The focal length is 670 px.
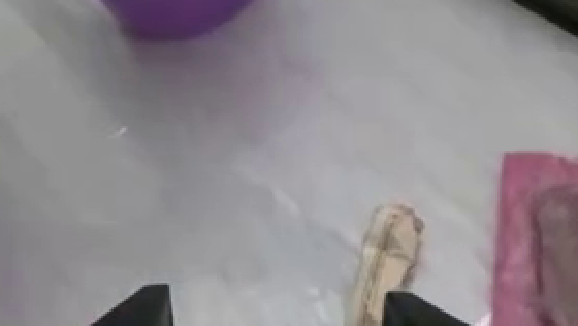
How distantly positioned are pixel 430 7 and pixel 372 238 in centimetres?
14.9

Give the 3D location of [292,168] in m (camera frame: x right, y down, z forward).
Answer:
(0.001, 0.003, 0.358)

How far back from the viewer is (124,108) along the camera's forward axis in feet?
1.312

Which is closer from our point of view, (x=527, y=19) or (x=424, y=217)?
(x=424, y=217)

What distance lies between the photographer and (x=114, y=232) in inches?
14.16

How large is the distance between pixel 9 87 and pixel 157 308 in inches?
14.88

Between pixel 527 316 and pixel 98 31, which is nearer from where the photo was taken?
pixel 527 316

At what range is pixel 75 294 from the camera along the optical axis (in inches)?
13.60

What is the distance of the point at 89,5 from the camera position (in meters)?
0.447

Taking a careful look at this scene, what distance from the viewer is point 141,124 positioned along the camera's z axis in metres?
0.392

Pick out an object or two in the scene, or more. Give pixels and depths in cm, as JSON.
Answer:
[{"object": "pink-red packet", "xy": [564, 263], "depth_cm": 30.6}]

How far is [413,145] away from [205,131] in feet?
0.378

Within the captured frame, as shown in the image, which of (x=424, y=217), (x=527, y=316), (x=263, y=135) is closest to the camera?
(x=527, y=316)

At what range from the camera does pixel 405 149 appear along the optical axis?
1.154ft

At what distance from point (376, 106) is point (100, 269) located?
0.172m

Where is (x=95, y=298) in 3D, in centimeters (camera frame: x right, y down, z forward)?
(-10.2, 7.1, 34.2)

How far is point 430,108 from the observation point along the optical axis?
36.1 cm

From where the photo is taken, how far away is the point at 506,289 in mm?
306
